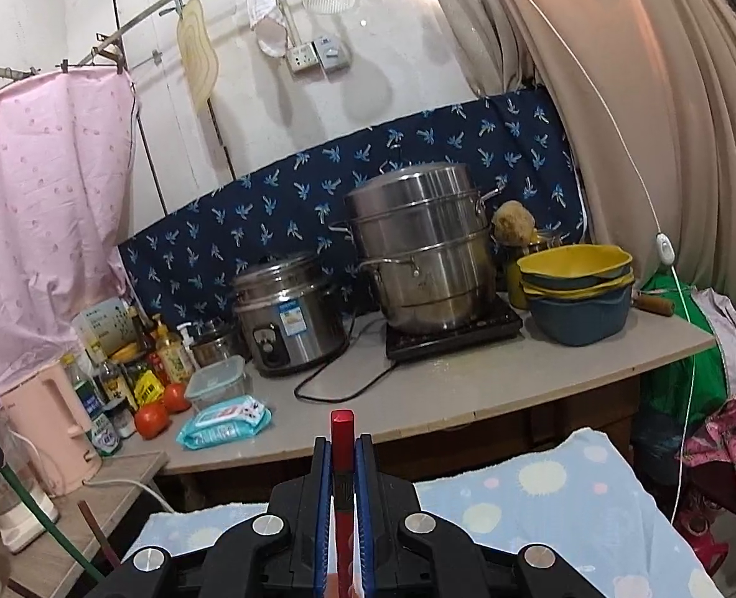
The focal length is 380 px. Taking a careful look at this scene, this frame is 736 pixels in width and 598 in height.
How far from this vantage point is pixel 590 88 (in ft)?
2.57

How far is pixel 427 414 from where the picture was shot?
574 millimetres

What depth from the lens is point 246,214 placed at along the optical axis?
1085 mm

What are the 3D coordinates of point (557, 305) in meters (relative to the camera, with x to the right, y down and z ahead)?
(0.333, 0.002, 0.621)

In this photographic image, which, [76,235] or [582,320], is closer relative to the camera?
[582,320]

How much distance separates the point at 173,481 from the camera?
624mm

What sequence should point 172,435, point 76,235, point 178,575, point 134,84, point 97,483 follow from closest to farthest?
point 178,575
point 97,483
point 172,435
point 76,235
point 134,84

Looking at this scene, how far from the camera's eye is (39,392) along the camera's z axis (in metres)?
0.52

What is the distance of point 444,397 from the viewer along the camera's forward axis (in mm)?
612

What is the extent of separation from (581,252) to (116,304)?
4.447 feet

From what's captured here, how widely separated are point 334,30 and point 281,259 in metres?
0.81

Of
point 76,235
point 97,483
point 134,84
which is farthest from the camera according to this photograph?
point 134,84

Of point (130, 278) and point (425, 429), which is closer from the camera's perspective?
point (425, 429)

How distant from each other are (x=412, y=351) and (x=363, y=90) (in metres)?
0.84

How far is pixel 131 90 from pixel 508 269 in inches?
54.25

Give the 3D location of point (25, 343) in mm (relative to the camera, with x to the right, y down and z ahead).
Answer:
(-853, 73, 679)

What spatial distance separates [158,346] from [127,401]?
8.59 inches

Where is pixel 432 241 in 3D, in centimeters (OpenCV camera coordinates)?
(11.9, -10.8, 71.1)

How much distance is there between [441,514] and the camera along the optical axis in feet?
1.26

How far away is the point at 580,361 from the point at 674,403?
0.33m

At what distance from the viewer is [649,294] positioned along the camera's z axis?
69.5cm

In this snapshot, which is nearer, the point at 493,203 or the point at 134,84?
the point at 493,203

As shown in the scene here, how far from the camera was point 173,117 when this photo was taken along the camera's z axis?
112.3 centimetres
